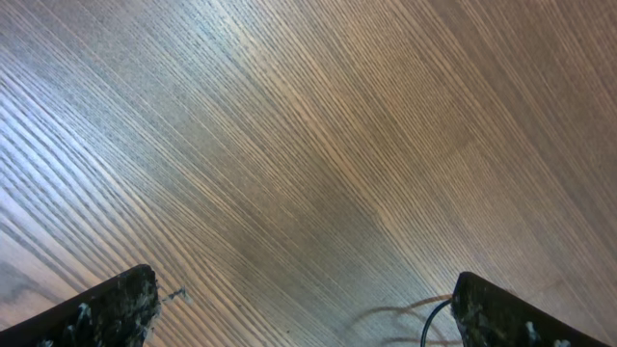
Can you estimate how far pixel <491, 255> is from pixel <145, 197> (inches)?
approximately 11.2 in

How far away from the viewer does pixel <27, 108> sit (inches)?
approximately 8.2 in

How far does pixel <17, 147> lie from the point of view of this shot (inches)?
approximately 8.4 in

Out of pixel <145, 197> and pixel <491, 255>, which one is the farther away?
pixel <491, 255>

How far is pixel <202, 58> from pixel <53, 195> (inches)?
approximately 5.8 in

From where this photo was taken, how far away is pixel <313, 69> (inches)?
approximately 8.6 in

Can you tell how far pixel <202, 58> is from the camera (inches)?
approximately 8.3 in

What is the direct line distance between pixel <17, 147> and pixel <313, 69> (inches)?
approximately 8.3 in

